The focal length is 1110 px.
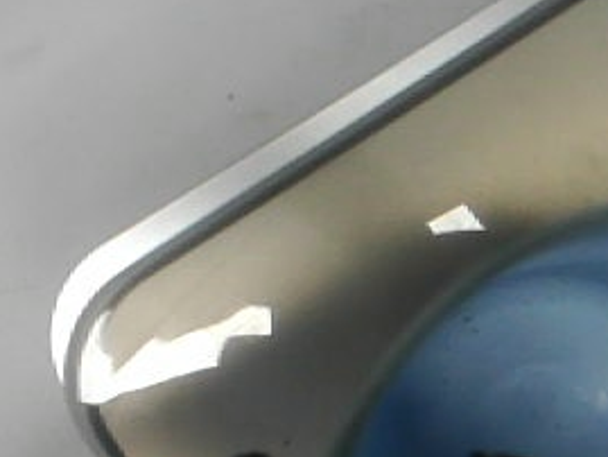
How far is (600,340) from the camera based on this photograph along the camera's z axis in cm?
17.4

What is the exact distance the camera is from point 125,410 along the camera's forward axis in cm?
18.0

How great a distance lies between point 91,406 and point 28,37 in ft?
0.253

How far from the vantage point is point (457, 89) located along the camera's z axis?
7.03 inches

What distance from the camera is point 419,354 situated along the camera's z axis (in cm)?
17.5

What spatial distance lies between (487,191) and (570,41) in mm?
28

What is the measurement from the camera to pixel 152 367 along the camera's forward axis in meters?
0.180

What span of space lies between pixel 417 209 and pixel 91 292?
5.5cm

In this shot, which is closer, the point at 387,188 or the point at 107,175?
the point at 387,188

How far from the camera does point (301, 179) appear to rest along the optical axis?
17.9cm

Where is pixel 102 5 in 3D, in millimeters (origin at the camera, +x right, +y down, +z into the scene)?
(-38, -42, 219)

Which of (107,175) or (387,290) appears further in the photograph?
(107,175)

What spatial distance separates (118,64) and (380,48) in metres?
0.050

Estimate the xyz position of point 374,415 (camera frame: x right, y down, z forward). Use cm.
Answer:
(1.1, 3.0, 17.4)

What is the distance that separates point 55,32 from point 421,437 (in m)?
0.106

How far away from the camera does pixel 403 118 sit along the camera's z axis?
179 mm

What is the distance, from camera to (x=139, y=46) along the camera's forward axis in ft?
0.715

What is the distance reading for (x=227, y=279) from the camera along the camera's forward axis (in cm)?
17.9

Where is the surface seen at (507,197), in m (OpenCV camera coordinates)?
(0.033, -0.005, 0.178)
